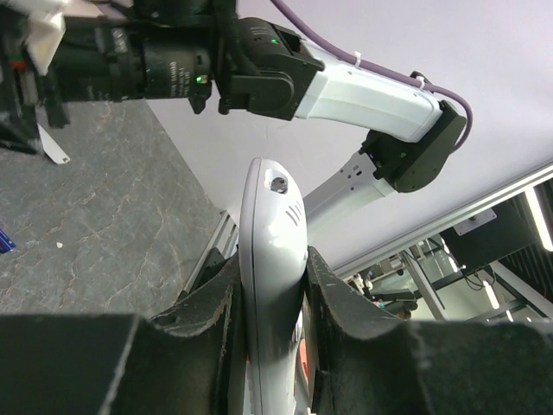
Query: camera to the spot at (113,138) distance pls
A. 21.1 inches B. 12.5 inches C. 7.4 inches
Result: A
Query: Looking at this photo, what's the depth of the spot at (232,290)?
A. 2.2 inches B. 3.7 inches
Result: B
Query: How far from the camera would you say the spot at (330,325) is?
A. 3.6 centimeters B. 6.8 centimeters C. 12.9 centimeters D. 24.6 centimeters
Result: B
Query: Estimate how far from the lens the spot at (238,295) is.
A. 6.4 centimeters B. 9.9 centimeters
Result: B
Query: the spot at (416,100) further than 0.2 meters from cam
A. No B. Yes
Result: B
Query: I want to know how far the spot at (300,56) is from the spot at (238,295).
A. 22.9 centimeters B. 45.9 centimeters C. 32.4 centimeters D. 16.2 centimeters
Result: A
